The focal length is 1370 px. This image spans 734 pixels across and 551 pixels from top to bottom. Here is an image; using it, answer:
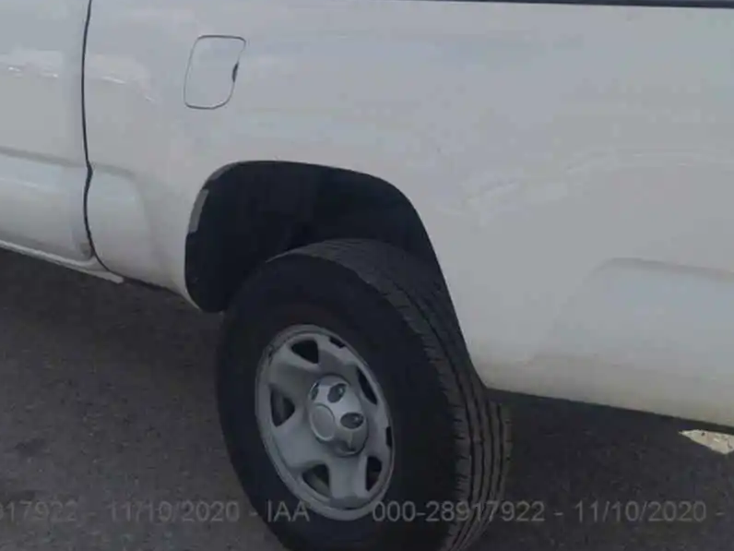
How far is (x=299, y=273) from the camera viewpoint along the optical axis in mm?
3500

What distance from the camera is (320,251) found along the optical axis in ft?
11.5

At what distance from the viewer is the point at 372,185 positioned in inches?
136

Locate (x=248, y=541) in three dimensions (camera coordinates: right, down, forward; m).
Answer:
(-0.34, 0.75, 3.95)

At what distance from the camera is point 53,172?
4.28m

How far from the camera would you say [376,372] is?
3.35m

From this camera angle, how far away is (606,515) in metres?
4.05

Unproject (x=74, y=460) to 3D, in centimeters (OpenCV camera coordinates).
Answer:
(-95, 59, 449)

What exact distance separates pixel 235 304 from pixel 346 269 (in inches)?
19.6

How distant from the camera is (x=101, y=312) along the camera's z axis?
589cm

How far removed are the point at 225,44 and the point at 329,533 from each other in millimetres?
1310

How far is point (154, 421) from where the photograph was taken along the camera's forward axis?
4.78 metres

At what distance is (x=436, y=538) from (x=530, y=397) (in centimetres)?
45

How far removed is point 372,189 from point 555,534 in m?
1.18

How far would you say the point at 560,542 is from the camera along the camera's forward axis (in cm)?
391

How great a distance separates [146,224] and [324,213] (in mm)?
549

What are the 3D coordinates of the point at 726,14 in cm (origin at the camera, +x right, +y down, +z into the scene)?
(70, -51, 266)
